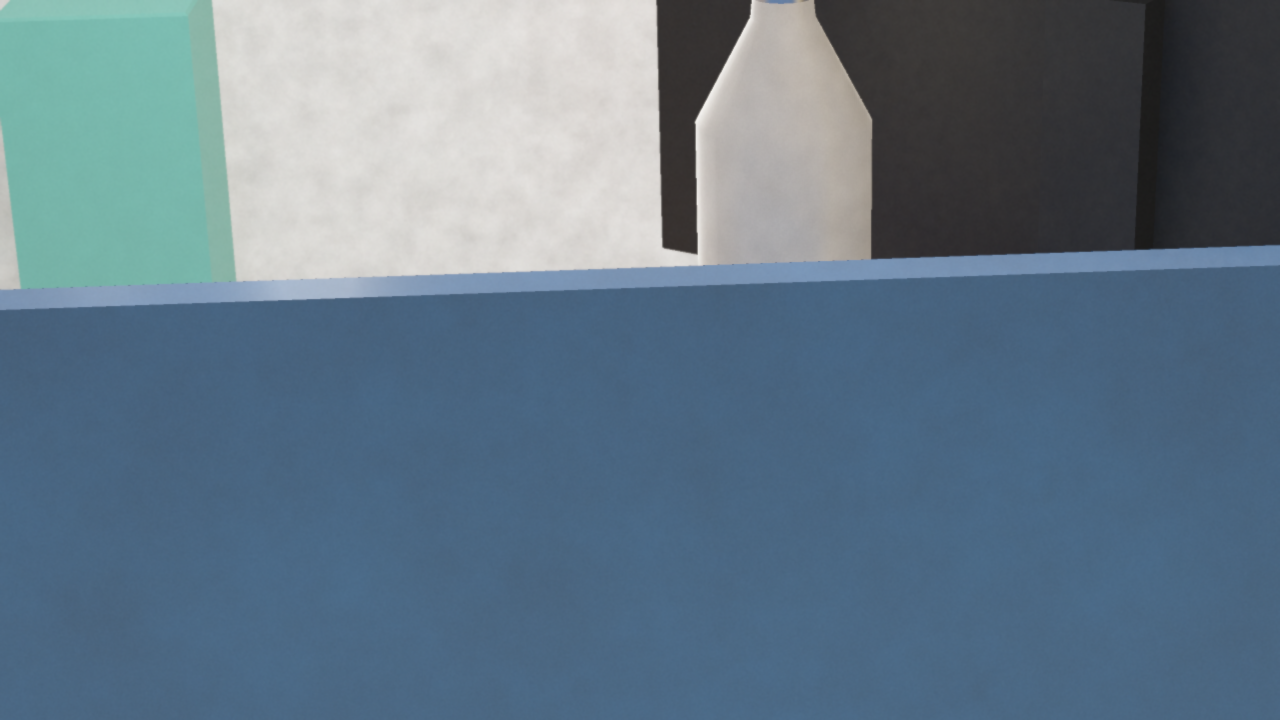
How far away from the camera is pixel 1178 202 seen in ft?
4.305

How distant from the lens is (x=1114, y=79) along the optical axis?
1282 mm

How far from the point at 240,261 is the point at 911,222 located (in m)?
2.607

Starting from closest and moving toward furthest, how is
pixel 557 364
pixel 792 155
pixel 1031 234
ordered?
pixel 557 364 < pixel 792 155 < pixel 1031 234

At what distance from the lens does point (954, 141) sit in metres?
1.378

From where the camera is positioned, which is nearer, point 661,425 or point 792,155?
point 661,425

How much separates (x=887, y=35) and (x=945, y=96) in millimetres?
47

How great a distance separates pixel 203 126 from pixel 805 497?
2496mm

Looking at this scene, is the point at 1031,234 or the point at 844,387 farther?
the point at 1031,234

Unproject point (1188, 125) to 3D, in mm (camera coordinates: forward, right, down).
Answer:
(1296, 285, -122)

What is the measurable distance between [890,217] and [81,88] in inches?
76.10

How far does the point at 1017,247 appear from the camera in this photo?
1.375m

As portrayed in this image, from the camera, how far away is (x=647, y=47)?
3.880 meters

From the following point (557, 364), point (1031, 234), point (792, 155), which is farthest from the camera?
point (1031, 234)

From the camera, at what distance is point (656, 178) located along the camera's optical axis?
3956 millimetres

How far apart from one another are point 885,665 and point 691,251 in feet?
2.278

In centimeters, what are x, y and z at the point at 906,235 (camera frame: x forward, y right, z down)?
(141.4, 15.1, -7.1)

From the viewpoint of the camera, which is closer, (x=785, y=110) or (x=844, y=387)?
(x=844, y=387)

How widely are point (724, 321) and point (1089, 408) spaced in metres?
0.122

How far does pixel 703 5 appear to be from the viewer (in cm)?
144.5

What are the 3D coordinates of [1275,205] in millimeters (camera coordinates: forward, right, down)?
(1282, 326, -79)

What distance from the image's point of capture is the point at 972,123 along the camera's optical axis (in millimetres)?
1368

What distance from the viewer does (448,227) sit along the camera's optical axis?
3930mm
